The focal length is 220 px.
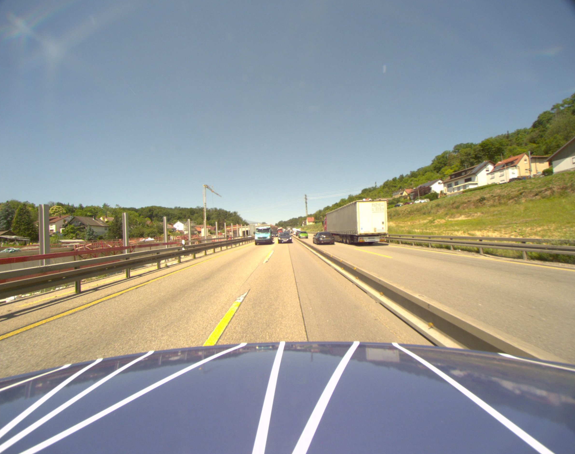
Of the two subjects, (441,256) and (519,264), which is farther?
(441,256)

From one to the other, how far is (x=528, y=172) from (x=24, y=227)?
156 metres

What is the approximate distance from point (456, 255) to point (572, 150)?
6725 centimetres

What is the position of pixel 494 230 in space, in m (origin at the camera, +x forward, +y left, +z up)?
(21.39, -19.83, -0.40)

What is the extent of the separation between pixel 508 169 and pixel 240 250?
78.1 meters

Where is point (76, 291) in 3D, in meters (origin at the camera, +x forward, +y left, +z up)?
(6.94, 6.89, -2.10)

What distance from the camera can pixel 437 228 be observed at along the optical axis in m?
31.5

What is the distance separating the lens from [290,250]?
17890 millimetres

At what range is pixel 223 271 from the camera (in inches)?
364

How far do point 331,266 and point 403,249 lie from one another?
31.8 feet

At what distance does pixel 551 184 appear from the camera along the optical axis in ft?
117

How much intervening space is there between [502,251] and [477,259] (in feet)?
3.14

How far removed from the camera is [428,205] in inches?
2467

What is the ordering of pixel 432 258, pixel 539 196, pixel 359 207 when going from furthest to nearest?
pixel 539 196 → pixel 359 207 → pixel 432 258

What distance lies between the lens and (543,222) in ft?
66.8

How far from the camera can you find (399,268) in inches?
348

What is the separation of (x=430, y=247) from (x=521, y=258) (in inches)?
224

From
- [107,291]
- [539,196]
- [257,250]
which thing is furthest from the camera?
[539,196]

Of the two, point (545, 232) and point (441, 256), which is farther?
point (545, 232)

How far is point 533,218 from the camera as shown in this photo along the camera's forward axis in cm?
2350

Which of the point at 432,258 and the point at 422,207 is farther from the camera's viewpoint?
the point at 422,207

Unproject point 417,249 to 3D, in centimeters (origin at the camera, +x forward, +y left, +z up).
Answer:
(1540, -905, -156)

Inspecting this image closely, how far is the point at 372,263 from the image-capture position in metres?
10.2
